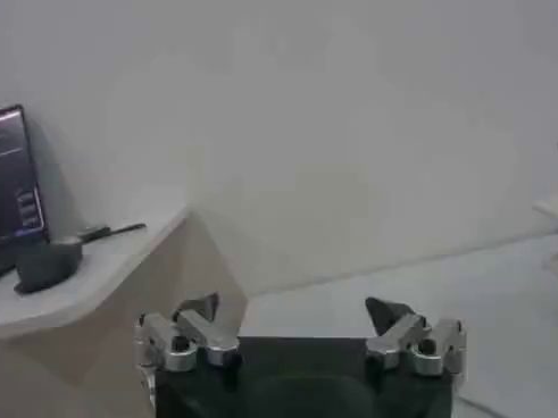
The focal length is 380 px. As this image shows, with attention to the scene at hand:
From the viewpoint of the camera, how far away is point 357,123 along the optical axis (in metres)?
0.61

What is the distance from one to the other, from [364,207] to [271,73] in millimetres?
271

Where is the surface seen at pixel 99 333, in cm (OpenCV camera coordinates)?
(-37.4, 25.9, 77.2)

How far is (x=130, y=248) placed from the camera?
481 mm

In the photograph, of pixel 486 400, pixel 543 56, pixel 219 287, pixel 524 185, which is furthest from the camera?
pixel 219 287

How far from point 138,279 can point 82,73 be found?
0.38 metres

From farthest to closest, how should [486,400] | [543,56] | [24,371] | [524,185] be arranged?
[24,371] → [524,185] → [543,56] → [486,400]

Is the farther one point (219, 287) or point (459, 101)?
point (219, 287)

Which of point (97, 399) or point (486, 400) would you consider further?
point (97, 399)

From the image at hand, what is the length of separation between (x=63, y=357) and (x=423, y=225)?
2.585 feet

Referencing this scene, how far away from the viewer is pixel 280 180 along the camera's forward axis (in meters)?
0.65

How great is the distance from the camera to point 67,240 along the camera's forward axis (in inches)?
22.86

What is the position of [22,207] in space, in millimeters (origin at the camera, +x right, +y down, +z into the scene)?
(-437, -3, 629)

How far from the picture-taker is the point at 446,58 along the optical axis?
57.0 cm

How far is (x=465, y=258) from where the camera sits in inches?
24.71

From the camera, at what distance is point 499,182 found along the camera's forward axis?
2.019ft

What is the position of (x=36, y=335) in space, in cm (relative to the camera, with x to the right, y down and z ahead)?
(-51.7, 27.1, 78.8)

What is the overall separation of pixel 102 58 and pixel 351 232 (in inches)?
20.10

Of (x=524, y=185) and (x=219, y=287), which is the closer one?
(x=524, y=185)

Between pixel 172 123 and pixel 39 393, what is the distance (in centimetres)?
70.0

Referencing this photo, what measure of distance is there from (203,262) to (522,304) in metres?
0.51

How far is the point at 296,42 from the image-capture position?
58.2 centimetres

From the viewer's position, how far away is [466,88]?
58.0 cm
